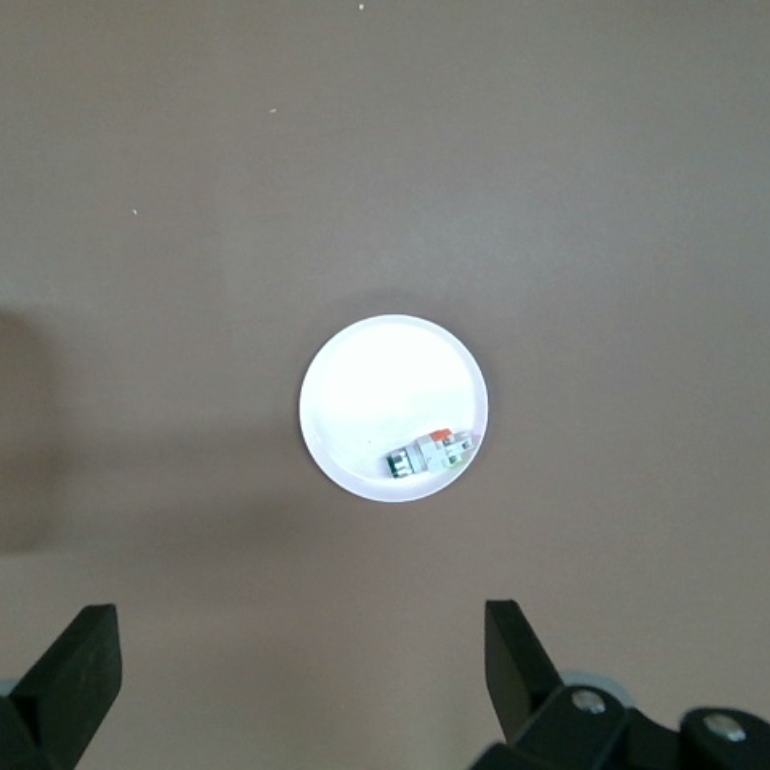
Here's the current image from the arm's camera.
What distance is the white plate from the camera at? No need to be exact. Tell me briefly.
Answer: The white plate lies at roughly 62 cm from the camera.
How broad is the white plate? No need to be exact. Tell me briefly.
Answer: Side to side, the width of the white plate is about 19 cm.
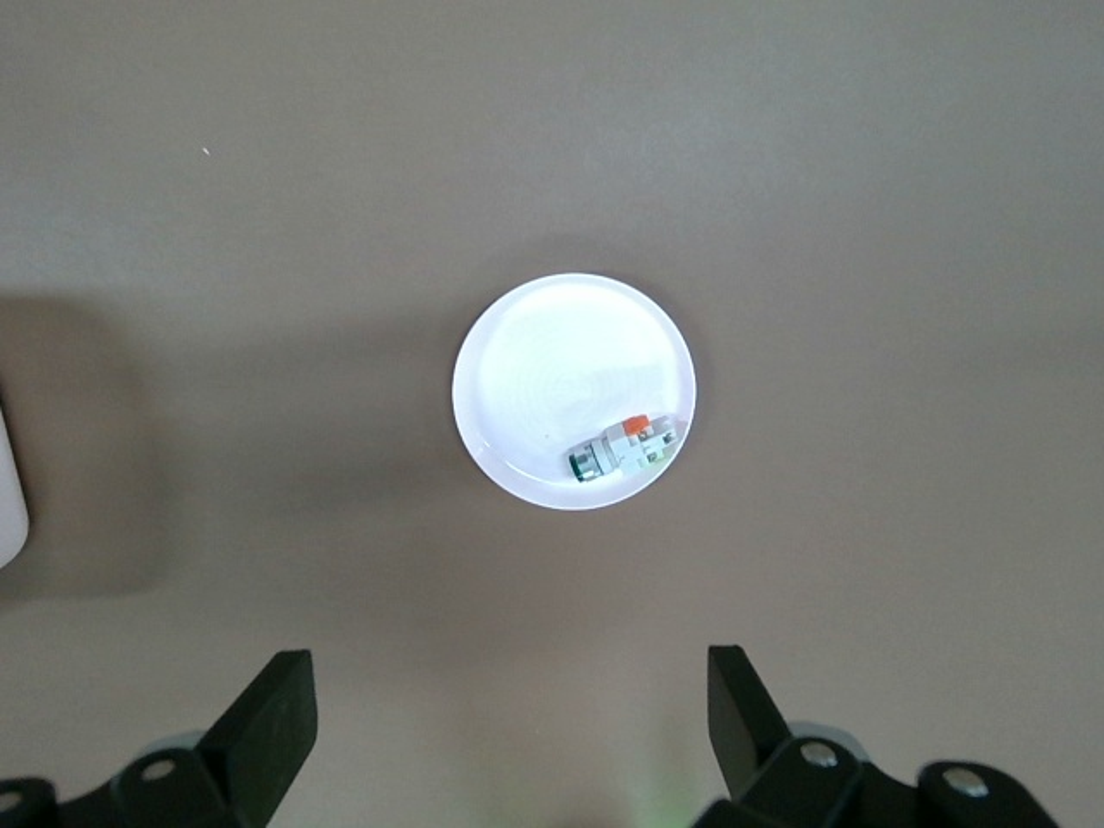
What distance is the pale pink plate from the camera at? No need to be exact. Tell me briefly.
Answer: The pale pink plate lies at roughly 51 cm from the camera.
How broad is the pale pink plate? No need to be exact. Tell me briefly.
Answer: Side to side, the width of the pale pink plate is about 19 cm.
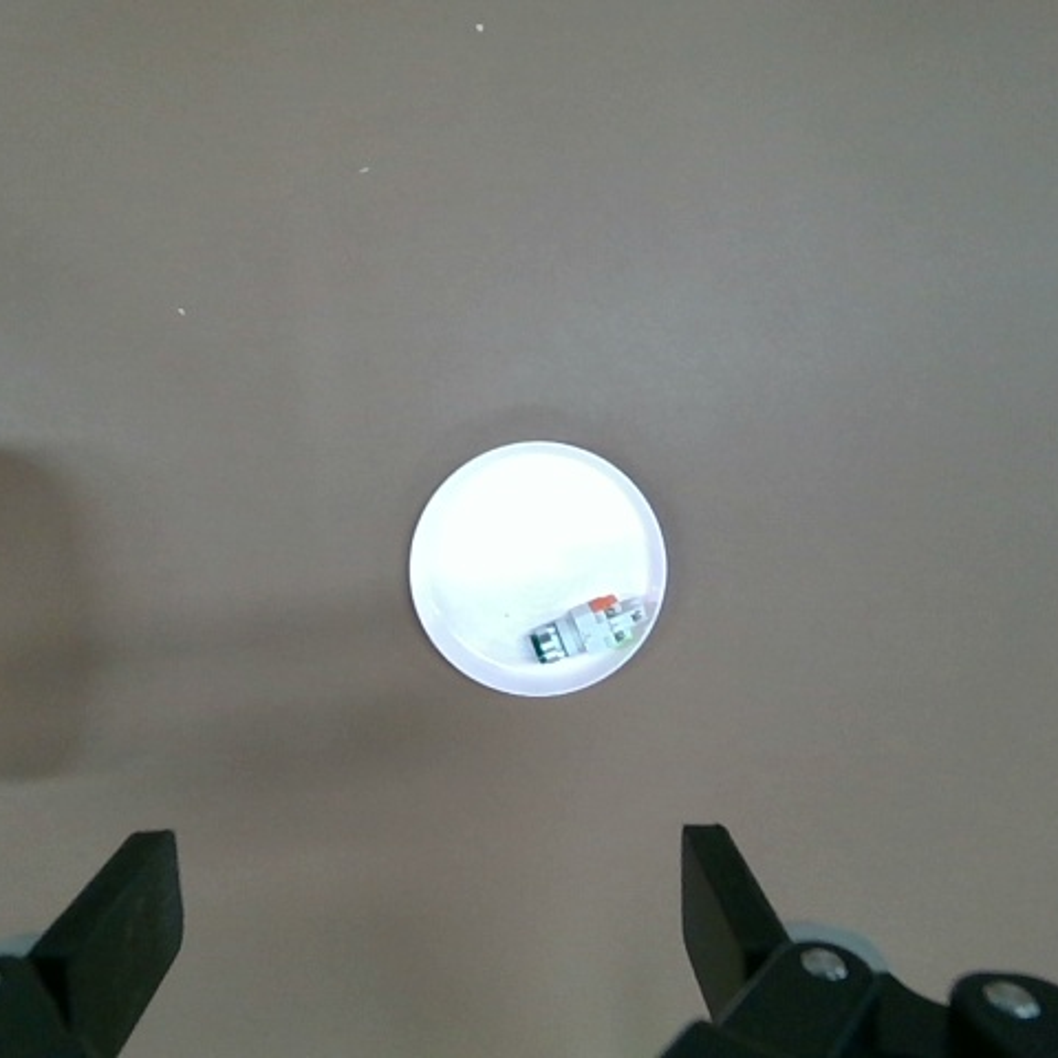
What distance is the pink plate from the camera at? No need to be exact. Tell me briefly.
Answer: The pink plate lies at roughly 63 cm from the camera.
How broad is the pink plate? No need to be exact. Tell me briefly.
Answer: Side to side, the width of the pink plate is about 19 cm.
